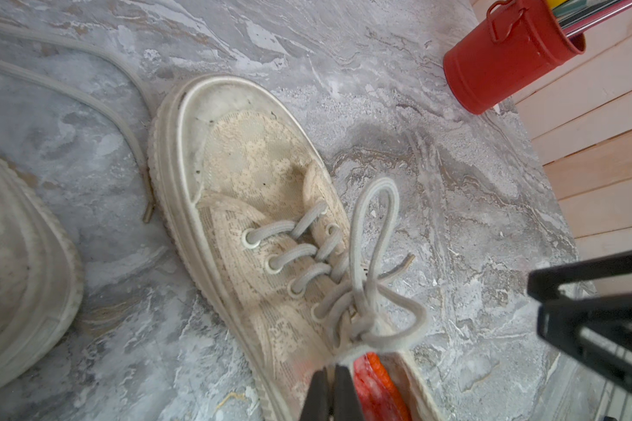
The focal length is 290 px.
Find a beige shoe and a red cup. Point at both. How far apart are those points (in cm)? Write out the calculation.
Beige shoe: at (221, 131), depth ≈ 15.4 cm
Red cup: at (518, 45), depth ≈ 30.2 cm
Offset in the image plane ≈ 28.2 cm
Depth offset = 30.2 - 15.4 = 14.8 cm
Straight-line distance = √(offset in the image plane² + depth offset²) = √(28.2² + 14.8²) = 31.8 cm
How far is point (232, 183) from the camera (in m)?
0.157
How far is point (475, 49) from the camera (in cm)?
33.4
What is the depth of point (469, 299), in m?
0.285
